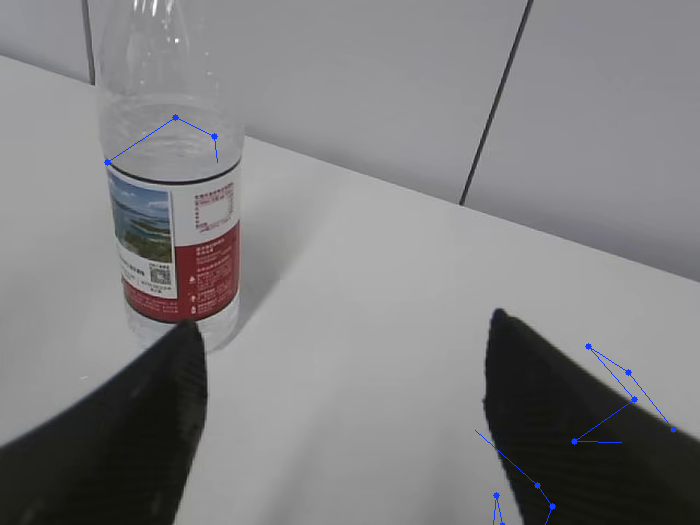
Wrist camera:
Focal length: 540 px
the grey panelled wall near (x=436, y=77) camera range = 45.7 cm
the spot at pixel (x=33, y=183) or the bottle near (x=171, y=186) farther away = The spot at pixel (x=33, y=183)
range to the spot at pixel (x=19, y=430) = 26.6 cm
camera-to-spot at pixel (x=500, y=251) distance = 44.6 cm
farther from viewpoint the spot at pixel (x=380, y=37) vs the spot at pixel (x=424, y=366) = The spot at pixel (x=380, y=37)
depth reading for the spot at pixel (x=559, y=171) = 46.8 cm
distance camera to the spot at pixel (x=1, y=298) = 33.0 cm
